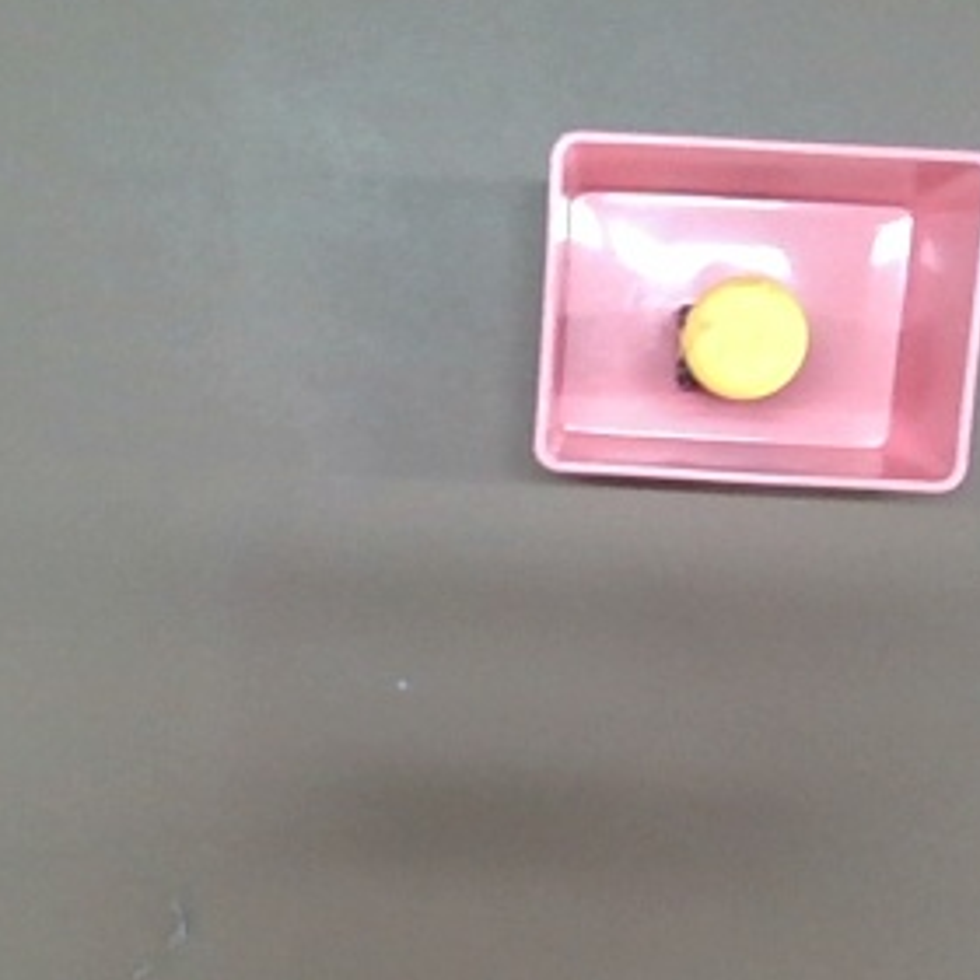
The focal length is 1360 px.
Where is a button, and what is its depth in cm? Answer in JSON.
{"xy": [747, 334], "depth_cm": 43.0}
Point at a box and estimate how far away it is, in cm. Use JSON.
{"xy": [950, 330], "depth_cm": 47.0}
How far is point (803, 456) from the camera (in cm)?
50.1
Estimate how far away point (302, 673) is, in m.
0.546
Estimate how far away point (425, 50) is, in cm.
49.7
